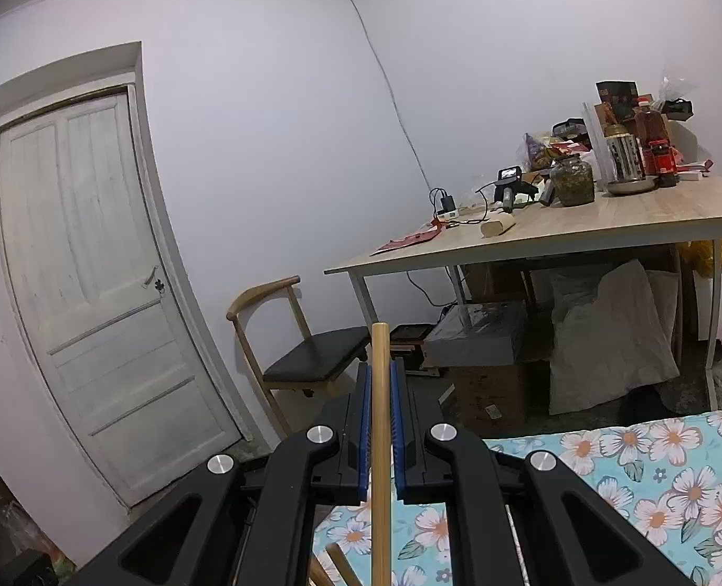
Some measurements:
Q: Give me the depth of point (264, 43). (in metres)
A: Around 1.366 metres
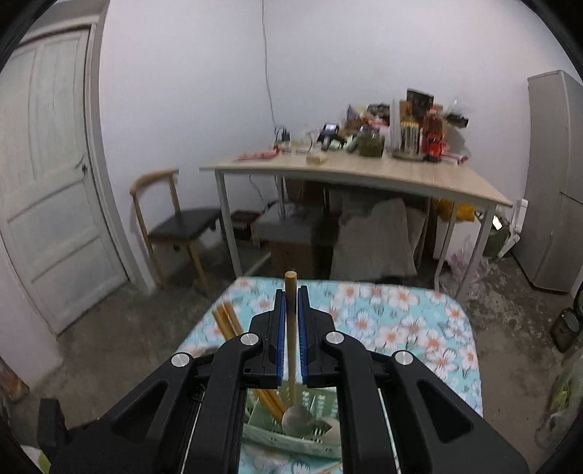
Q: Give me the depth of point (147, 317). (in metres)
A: Around 1.071 metres
